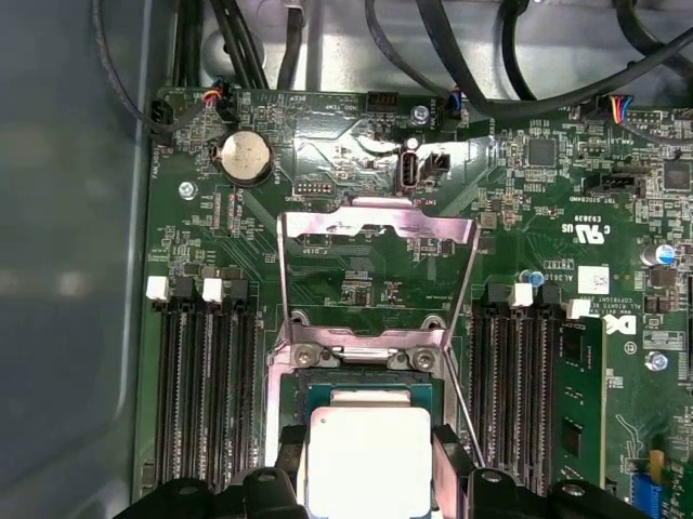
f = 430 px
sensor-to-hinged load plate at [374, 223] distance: 12.8 cm
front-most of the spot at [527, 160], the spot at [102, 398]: The spot at [102, 398]
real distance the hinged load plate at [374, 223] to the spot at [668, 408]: 15.1 cm
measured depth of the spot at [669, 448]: 17.4 cm
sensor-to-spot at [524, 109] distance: 17.1 cm
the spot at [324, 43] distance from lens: 19.4 cm
